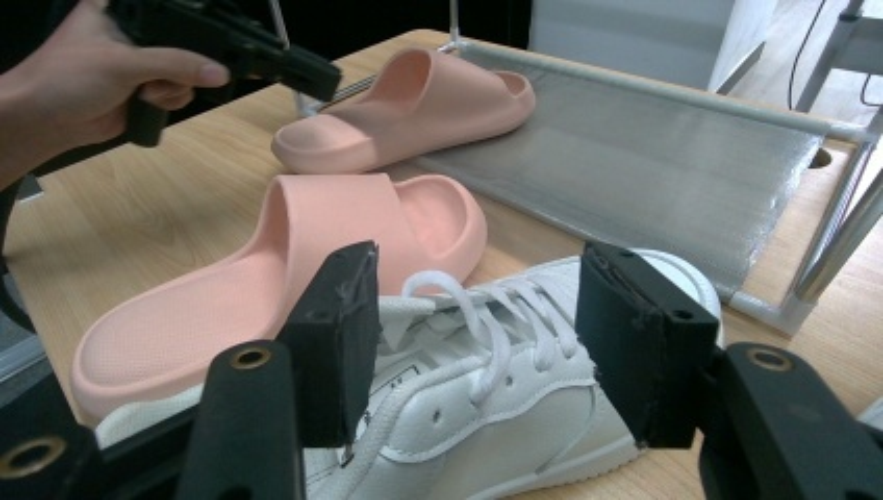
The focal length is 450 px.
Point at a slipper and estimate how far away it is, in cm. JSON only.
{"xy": [436, 105], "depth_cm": 40.0}
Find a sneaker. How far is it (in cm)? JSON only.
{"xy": [492, 423], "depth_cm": 14.6}
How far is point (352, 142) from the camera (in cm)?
37.9
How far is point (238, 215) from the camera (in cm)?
38.0
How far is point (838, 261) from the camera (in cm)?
21.9
